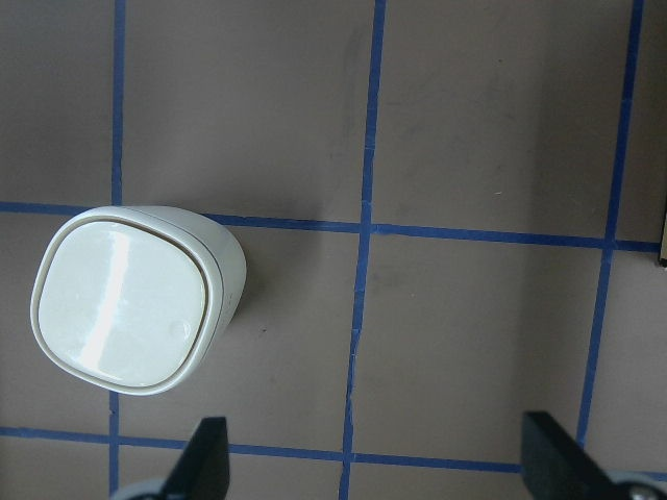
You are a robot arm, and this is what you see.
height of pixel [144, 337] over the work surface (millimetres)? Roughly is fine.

135

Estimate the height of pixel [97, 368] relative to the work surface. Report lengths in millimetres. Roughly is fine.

135

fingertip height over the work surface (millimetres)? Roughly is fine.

315

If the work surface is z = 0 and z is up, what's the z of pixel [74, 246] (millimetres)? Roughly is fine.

138

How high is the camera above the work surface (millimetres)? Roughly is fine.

465

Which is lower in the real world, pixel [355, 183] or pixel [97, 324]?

pixel [355, 183]

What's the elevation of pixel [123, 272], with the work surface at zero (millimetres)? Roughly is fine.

137

